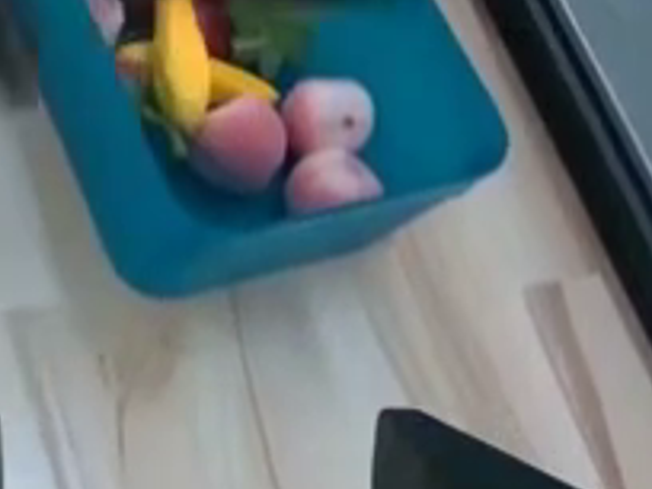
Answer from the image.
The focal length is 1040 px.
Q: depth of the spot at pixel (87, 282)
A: Roughly 337 millimeters
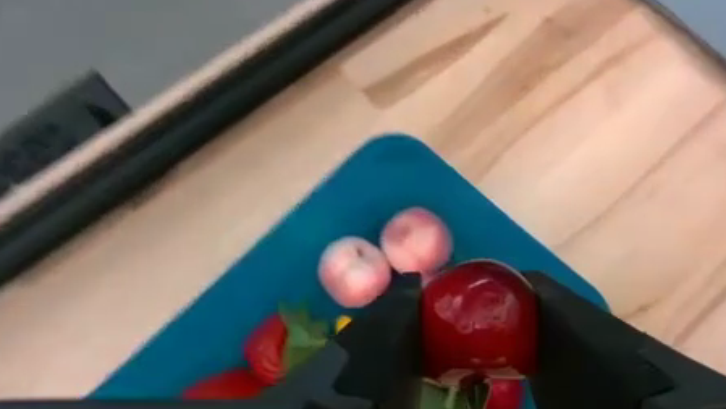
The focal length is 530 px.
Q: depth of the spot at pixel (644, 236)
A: Roughly 257 millimeters
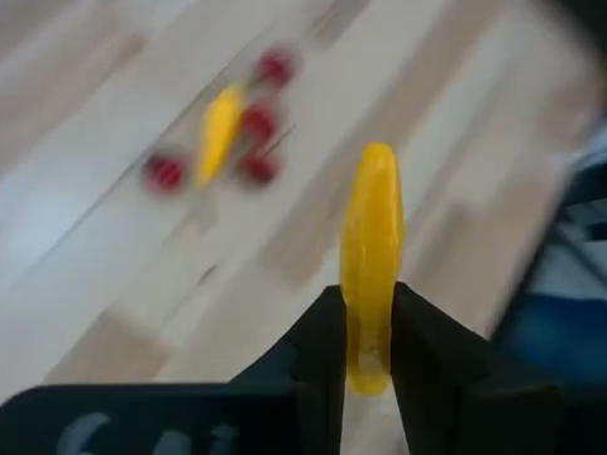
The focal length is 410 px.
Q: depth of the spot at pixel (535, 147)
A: Roughly 359 millimeters
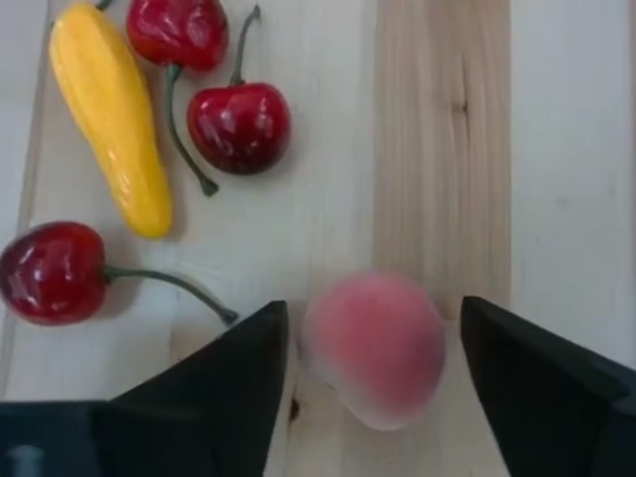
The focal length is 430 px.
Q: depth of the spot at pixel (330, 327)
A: Roughly 88 millimeters
